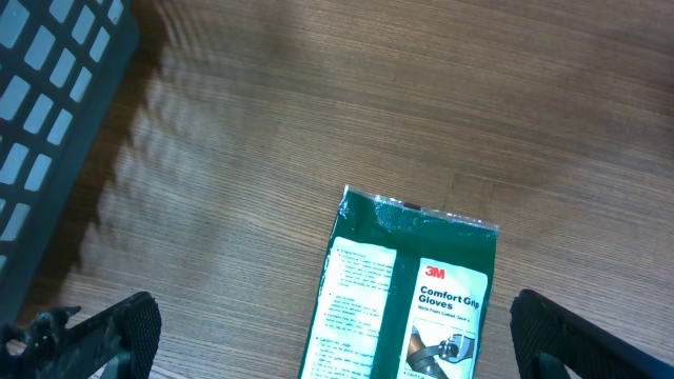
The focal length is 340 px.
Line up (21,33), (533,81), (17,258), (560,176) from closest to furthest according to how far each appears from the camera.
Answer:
(21,33), (17,258), (560,176), (533,81)

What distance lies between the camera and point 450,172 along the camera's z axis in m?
0.308

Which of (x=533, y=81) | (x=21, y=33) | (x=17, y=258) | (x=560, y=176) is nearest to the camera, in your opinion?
(x=21, y=33)

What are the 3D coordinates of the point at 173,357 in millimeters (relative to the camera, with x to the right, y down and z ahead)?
(-129, 130, 264)

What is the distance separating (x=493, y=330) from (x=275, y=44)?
1.058 feet

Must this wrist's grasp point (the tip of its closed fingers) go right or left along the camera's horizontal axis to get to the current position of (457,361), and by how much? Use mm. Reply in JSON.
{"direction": "right", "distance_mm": 91}

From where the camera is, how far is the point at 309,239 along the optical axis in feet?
0.948

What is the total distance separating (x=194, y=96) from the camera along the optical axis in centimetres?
31.6

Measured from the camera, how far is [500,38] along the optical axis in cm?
34.4

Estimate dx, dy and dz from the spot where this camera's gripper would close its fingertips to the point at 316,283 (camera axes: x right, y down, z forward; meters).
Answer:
(-0.017, 0.043, 0.185)

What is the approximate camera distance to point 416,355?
0.849 ft

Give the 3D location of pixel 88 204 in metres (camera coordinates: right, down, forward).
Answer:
(-0.213, 0.012, 0.289)

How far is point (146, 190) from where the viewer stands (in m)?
0.294

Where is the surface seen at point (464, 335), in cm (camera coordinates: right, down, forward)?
(9.7, 11.1, 26.0)

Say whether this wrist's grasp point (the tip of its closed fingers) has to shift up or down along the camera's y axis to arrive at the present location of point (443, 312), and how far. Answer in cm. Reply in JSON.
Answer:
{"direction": "down", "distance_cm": 6.1}

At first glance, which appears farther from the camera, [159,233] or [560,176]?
[560,176]

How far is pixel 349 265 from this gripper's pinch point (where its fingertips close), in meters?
0.180

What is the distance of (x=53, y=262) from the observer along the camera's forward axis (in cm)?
27.7

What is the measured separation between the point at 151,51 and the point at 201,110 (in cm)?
8.2

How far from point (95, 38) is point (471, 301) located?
1.164 feet

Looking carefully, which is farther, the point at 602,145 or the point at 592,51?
the point at 592,51

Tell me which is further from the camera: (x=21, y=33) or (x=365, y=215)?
(x=365, y=215)

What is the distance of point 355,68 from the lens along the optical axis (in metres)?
0.329

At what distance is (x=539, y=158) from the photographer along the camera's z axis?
0.315m

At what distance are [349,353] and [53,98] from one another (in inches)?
10.96

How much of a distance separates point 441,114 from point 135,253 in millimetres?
296

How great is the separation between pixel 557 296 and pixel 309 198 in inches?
8.90
